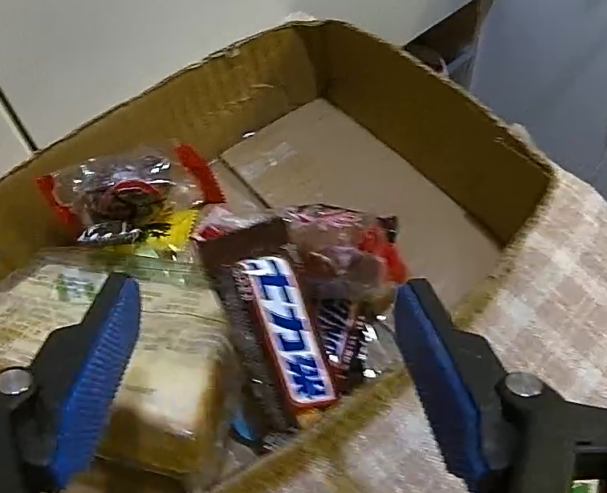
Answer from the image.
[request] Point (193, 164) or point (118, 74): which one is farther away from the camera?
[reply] point (118, 74)
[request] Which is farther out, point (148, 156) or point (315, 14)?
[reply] point (315, 14)
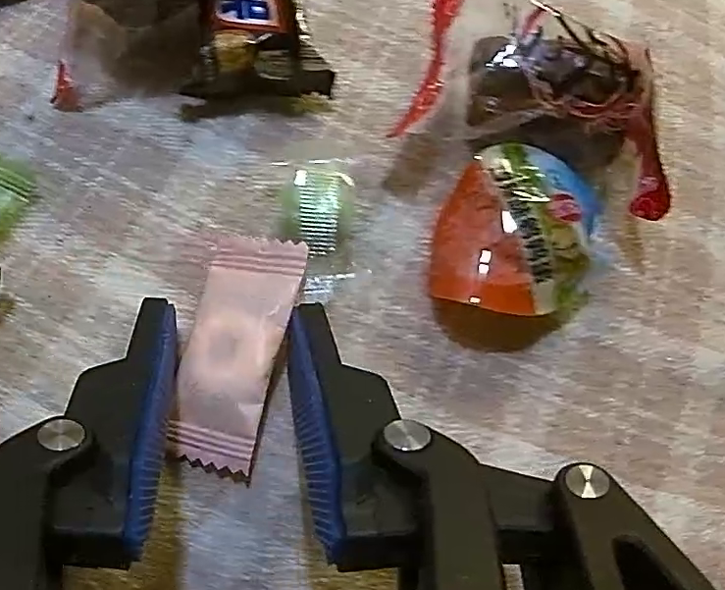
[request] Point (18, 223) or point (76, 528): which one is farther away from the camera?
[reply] point (18, 223)
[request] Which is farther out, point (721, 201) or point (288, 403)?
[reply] point (721, 201)
